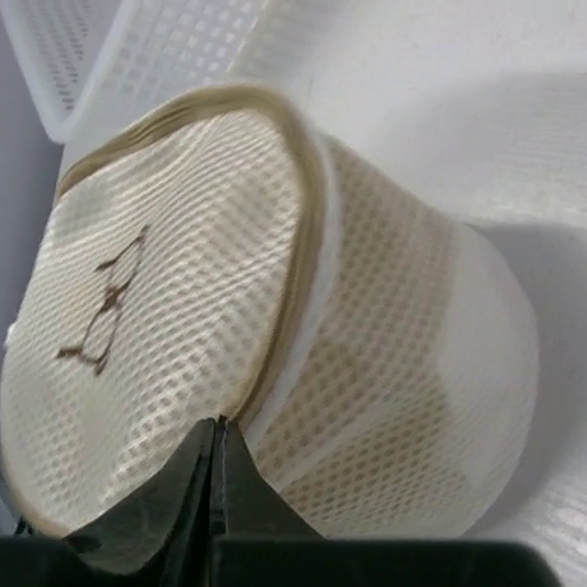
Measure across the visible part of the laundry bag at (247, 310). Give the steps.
True span ≈ 20.1 cm
Opposite edges: (20, 310), (530, 310)
Apparent span = 530 − 20 = 510 px
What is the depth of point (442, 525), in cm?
22.4
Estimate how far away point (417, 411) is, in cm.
18.1
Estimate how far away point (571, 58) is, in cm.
23.9
